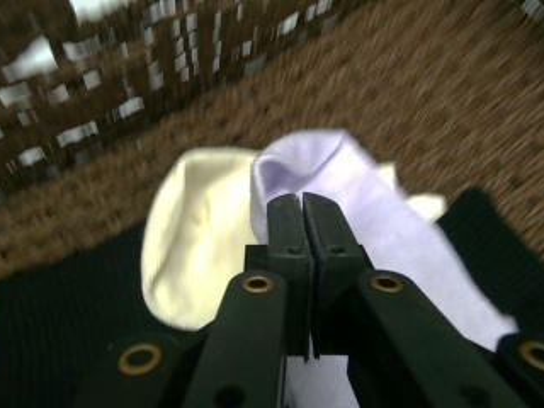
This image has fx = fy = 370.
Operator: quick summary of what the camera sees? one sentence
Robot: A black gripper with closed fingers is over two pale sock-like fabric items on dark fabric, with a brown textured surface behind.
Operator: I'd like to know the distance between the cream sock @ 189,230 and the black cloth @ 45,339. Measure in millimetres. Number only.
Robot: 70
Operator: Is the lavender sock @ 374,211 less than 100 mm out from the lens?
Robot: no
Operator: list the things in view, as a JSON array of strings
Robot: ["black gripper", "pale purple fabric item", "cream fabric item", "dark fabric", "brown textured surface", "dark brown object with gaps"]
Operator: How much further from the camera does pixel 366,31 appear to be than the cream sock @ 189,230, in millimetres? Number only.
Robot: 65
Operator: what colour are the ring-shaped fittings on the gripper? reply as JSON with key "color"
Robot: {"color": "gold"}
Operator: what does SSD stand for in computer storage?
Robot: solid-state drive
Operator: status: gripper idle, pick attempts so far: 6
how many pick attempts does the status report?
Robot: The status reports 6 pick attempts.
